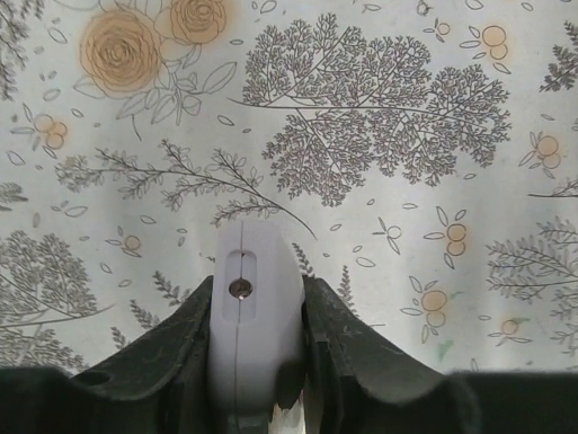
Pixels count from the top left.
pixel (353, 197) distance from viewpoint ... 24 cm
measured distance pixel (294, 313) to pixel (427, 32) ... 18 cm
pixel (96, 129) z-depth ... 23 cm
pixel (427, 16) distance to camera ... 23 cm
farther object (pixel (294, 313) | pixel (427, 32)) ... Pixel (427, 32)
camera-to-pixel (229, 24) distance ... 23 cm
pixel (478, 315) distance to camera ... 25 cm
